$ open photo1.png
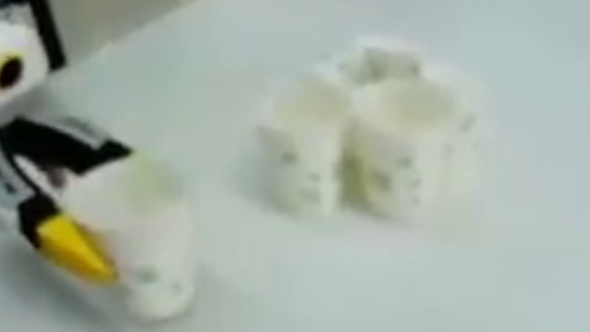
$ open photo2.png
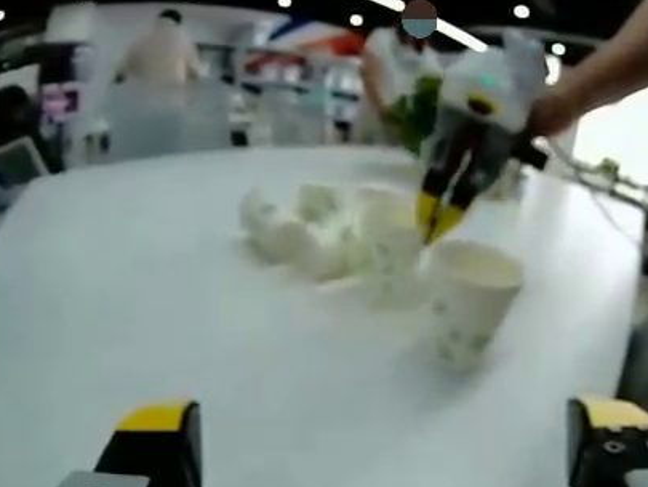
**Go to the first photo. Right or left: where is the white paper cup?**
left

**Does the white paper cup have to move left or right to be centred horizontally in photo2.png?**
left

